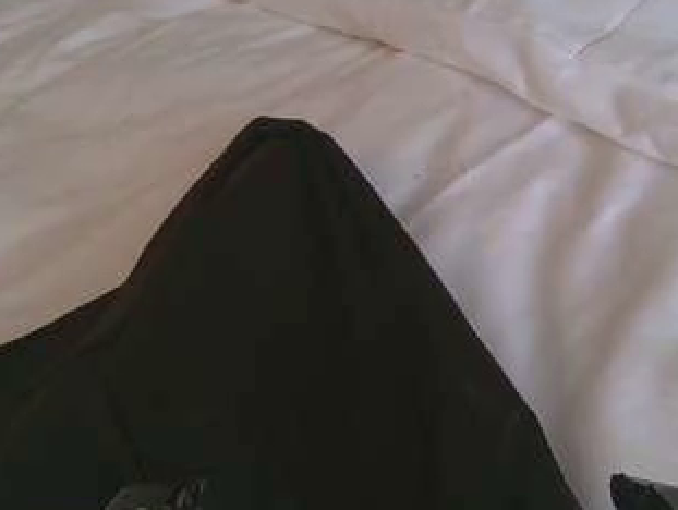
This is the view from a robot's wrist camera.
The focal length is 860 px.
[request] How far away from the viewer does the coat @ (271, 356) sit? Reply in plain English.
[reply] Estimated at 0.330 m.
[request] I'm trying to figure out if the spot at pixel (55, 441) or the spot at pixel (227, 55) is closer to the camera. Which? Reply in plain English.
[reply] The spot at pixel (55, 441) is the nearer one.
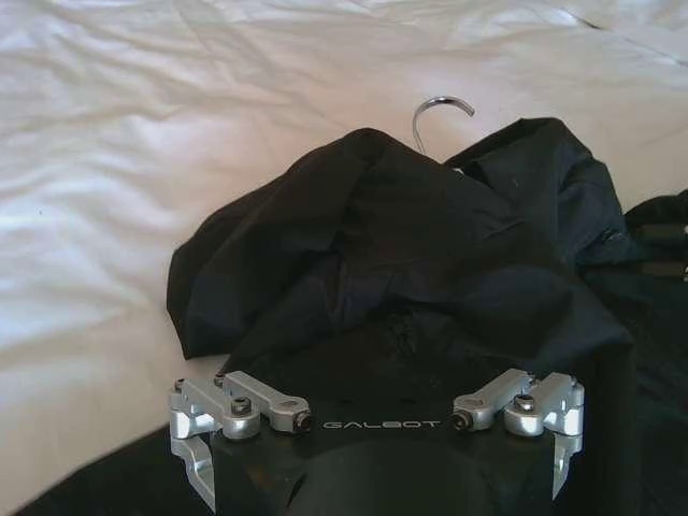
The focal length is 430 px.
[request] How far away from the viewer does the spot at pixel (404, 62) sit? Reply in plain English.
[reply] Estimated at 0.600 m.
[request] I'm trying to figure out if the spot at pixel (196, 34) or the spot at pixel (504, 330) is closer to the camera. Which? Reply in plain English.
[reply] The spot at pixel (504, 330) is the nearer one.
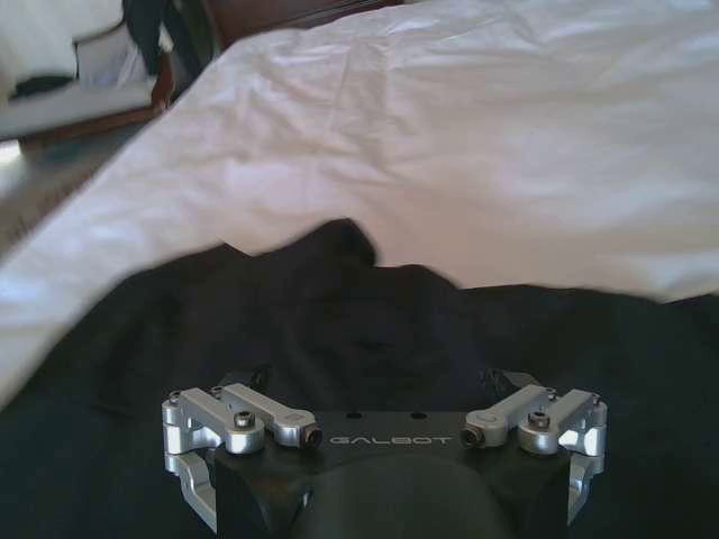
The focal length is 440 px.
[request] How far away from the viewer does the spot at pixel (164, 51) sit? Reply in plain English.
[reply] Estimated at 2.511 m.
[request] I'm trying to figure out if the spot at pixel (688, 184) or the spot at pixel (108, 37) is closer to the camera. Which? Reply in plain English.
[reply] The spot at pixel (688, 184) is the nearer one.
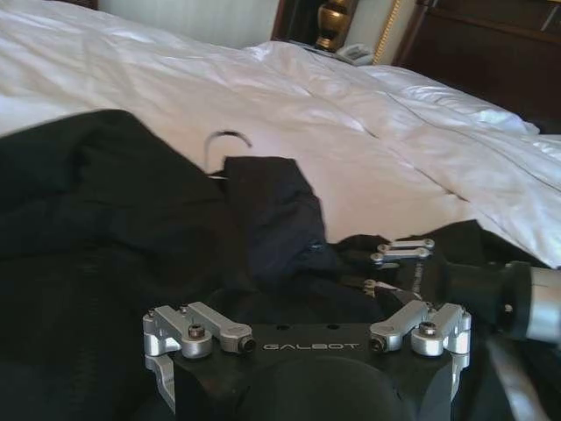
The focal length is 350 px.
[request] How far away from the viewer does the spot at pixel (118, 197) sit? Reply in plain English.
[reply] Estimated at 0.249 m.
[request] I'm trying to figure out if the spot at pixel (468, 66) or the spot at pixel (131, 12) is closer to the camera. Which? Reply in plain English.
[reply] The spot at pixel (468, 66) is the nearer one.
